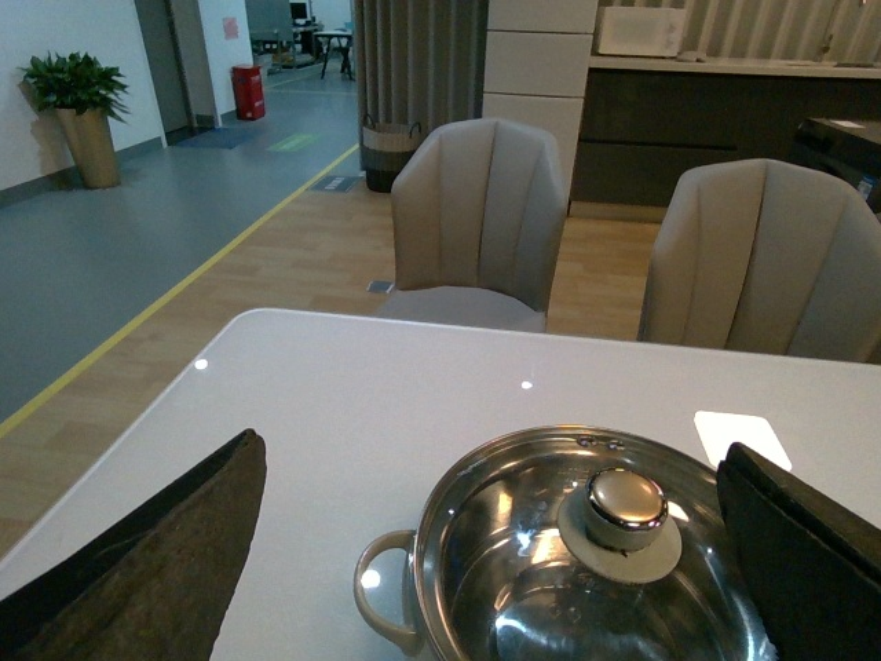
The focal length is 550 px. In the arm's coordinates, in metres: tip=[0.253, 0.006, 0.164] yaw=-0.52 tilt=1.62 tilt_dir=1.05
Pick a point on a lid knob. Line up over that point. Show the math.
Lid knob: pixel (627, 503)
Where the gripper would land: below the image
Error right in the image: about 0.099 m
Error up in the image: about 0.148 m
Image right, in the arm's axes = (cos(yaw), sin(yaw)) = (cos(-0.52), sin(-0.52)) = (0.868, -0.497)
Image up, in the arm's axes = (-sin(yaw), cos(yaw)) = (0.497, 0.868)
Move = error right * image right + error up * image up = 0.099 * (0.868, -0.497) + 0.148 * (0.497, 0.868) = (0.159, 0.079) m
New position = tip + move = (0.253, 0.006) + (0.159, 0.079) = (0.412, 0.085) m
Length of the move = sqrt(0.159^2 + 0.079^2) = 0.178 m
Lined up already (within 0.02 m)? 0.178 >= 0.02, so no
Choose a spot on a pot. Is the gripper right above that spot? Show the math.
Pot: pixel (401, 627)
Where the gripper would land: below the image
Error right in the image: about -0.026 m
Error up in the image: about 0.129 m
Image right, in the arm's axes = (cos(yaw), sin(yaw)) = (cos(-0.52), sin(-0.52)) = (0.868, -0.497)
Image up, in the arm's axes = (-sin(yaw), cos(yaw)) = (0.497, 0.868)
Move = error right * image right + error up * image up = -0.026 * (0.868, -0.497) + 0.129 * (0.497, 0.868) = (0.042, 0.125) m
New position = tip + move = (0.253, 0.006) + (0.042, 0.125) = (0.295, 0.131) m
Length of the move = sqrt(0.042^2 + 0.125^2) = 0.132 m
Lined up (within 0.02 m)? 0.132 >= 0.02, so no
